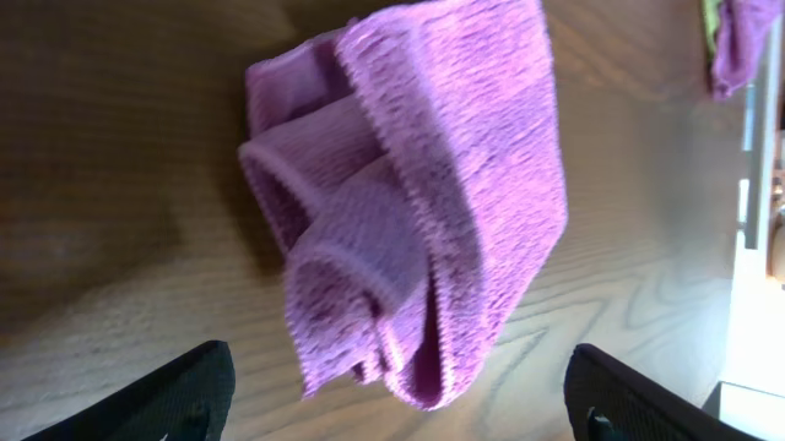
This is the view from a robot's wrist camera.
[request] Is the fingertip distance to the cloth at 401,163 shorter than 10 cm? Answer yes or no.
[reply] yes
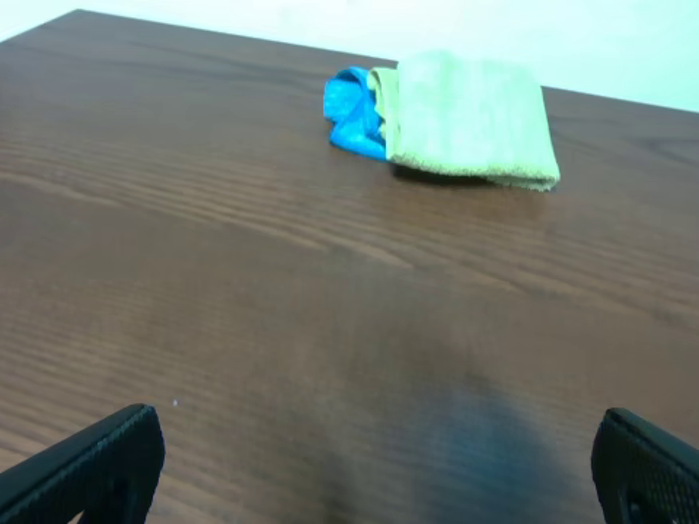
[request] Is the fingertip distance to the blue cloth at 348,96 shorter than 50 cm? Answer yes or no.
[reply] yes
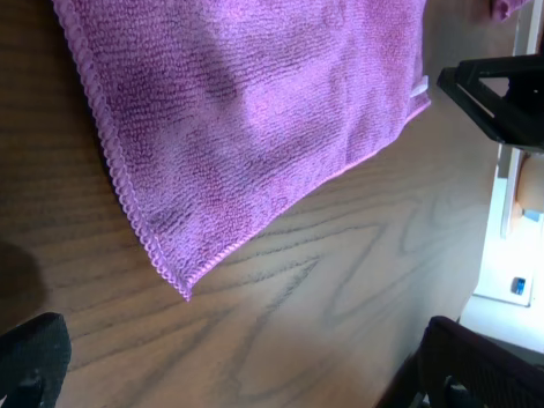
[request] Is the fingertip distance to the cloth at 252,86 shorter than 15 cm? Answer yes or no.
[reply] yes
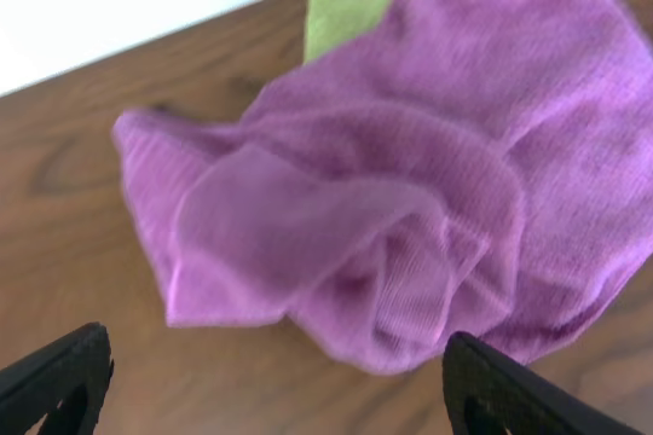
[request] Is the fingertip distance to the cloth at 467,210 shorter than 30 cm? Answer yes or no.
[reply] yes
